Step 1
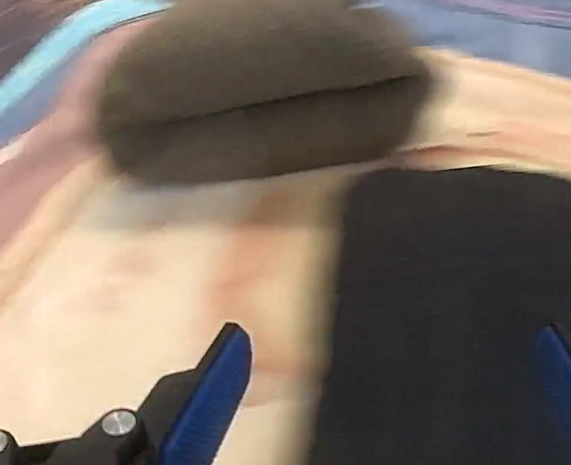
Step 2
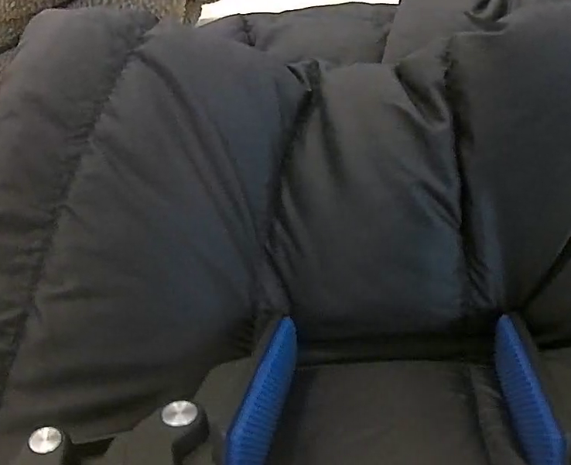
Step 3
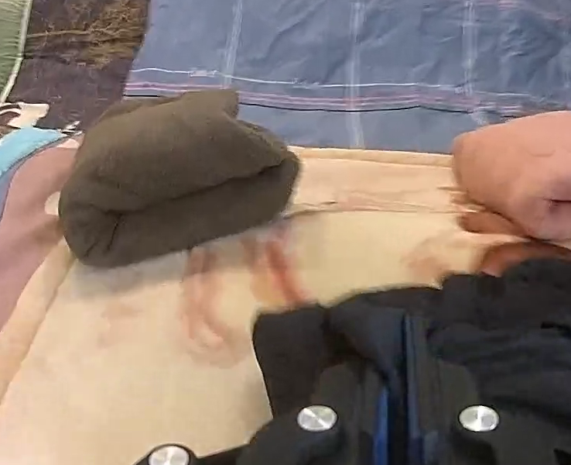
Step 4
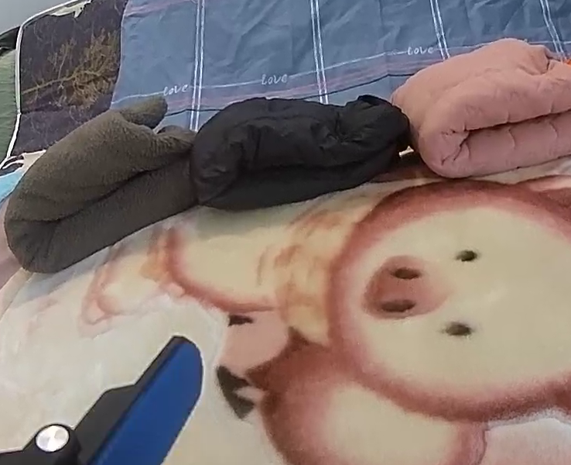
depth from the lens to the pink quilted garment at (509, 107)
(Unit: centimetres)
43.7 cm.
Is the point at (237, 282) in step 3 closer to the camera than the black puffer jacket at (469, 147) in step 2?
No.
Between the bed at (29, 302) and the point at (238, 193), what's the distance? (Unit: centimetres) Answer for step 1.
17.4 cm.
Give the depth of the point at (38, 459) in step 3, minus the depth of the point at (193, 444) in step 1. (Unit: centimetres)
20.1 cm.
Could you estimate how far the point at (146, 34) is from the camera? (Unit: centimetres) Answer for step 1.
31.8 cm.
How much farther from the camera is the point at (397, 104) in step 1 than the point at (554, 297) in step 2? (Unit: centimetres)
20.9 cm.
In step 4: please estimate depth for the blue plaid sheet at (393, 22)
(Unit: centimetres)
107.9 cm.
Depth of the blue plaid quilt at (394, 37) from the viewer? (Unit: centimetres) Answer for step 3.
111.2 cm.
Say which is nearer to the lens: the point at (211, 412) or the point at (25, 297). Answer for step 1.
The point at (211, 412).
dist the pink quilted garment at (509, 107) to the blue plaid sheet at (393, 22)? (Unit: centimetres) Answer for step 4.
75.4 cm.
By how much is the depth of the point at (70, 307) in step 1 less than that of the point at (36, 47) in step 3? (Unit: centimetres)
85.5 cm.
